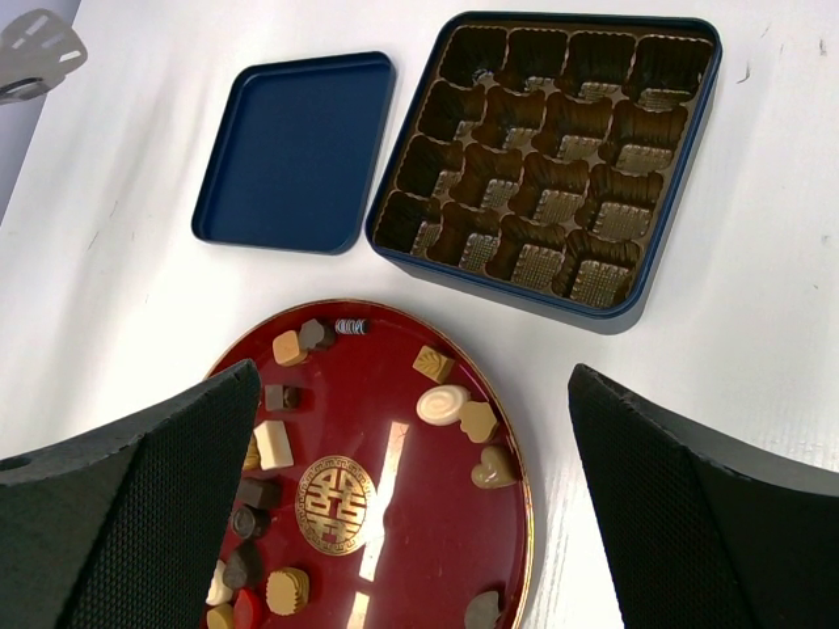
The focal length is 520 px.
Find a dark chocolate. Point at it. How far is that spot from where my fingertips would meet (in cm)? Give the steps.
Where the fingertips would meet: pixel (411, 376), depth ≈ 14.9 cm
Dark chocolate: pixel (243, 570), depth ≈ 38.0 cm
Ahead = object depth - fingertip depth = 38.0 - 14.9 = 23.1 cm
Right of the fingertips ≈ -13.0 cm
Down from the fingertips ≈ 17.4 cm
Distance = √(ahead² + right² + down²) = √(23.1² + (-13.0)² + 17.4²) = 31.7 cm
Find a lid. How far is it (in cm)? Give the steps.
Position in the image: (292, 160)
Edges: (270, 246), (315, 59)
Apparent size = √((315 - 270)² + (246 - 59)²) = 192 px
Actual size ≈ 18.6 cm
Distance = focal length × actual size / apparent size = 520 × 18.6 / 192 = 50.4 cm
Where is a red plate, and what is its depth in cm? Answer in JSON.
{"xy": [452, 540], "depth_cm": 33.7}
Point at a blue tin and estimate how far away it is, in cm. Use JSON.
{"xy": [531, 189], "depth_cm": 34.3}
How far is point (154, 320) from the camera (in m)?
0.502
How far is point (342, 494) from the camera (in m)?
0.376
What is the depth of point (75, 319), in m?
0.553
